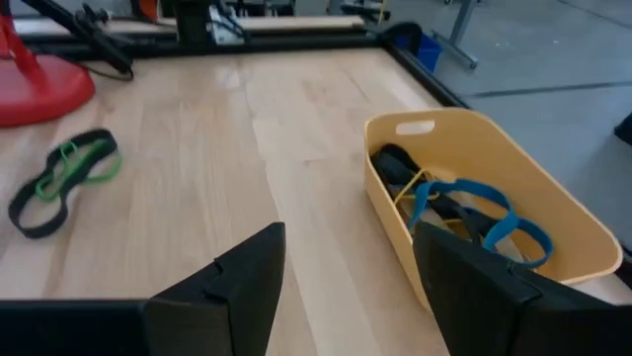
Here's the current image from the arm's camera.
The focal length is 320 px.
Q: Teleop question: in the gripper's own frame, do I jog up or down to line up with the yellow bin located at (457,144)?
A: down
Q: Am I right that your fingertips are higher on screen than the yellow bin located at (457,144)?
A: no
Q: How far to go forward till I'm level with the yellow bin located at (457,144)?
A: 25.8 cm
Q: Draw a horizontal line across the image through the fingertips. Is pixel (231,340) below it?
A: yes
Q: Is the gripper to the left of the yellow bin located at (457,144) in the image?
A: yes
